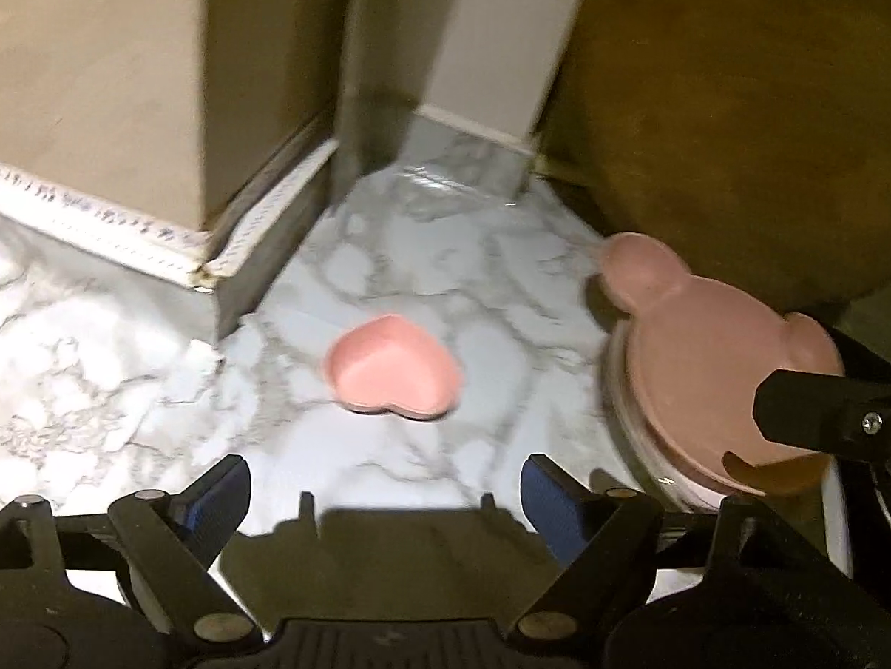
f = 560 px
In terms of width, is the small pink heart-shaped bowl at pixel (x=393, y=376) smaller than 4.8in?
Yes
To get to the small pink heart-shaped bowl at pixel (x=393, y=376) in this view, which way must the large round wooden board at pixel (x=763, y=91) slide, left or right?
Left
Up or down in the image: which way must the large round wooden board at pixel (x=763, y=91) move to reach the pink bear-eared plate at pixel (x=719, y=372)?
Down
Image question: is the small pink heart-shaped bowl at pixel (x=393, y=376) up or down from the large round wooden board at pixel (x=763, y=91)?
Down
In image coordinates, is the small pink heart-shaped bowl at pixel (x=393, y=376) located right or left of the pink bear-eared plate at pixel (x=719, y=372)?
Left
